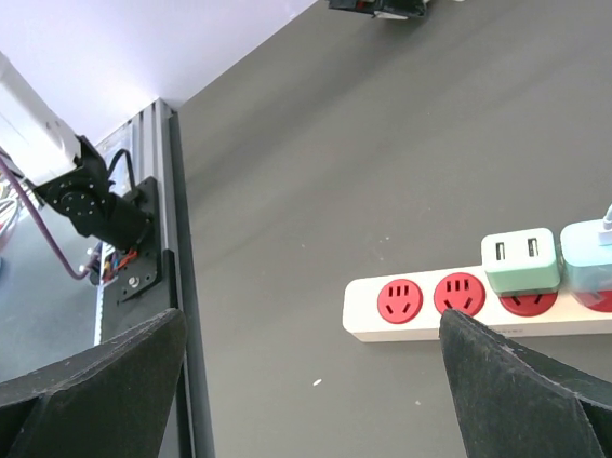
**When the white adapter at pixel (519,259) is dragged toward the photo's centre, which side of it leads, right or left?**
left

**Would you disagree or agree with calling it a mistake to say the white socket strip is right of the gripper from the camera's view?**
disagree

